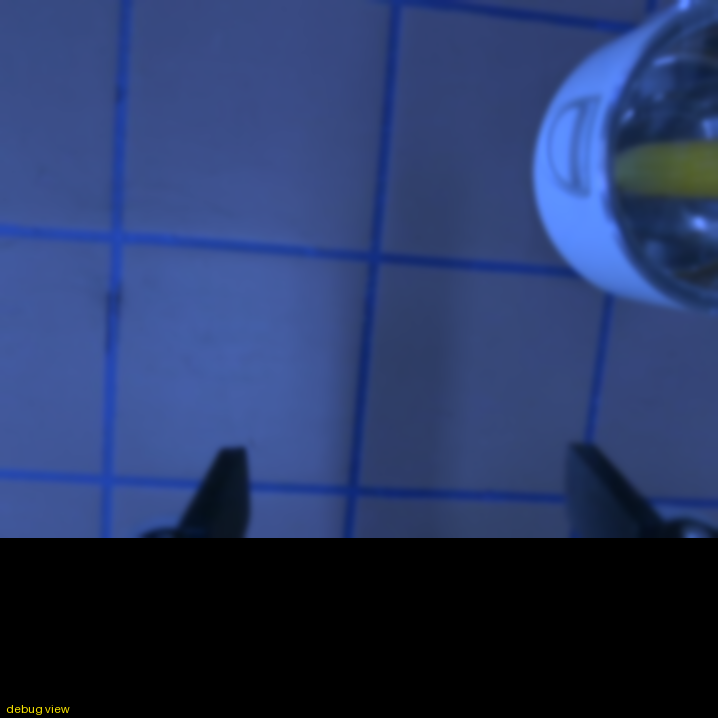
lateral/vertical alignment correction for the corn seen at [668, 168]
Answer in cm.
23.8 cm to the right and 11.3 cm up to line up with the corn seen at [668, 168].
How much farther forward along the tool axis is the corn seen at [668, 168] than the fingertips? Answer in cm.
That'd be 27.5 cm.
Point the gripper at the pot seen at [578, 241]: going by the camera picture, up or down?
Move the hand up.
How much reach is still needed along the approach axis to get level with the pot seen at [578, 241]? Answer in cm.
Around 27.7 cm to go.
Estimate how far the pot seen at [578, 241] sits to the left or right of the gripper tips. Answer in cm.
16.7 cm to the right, approximately.
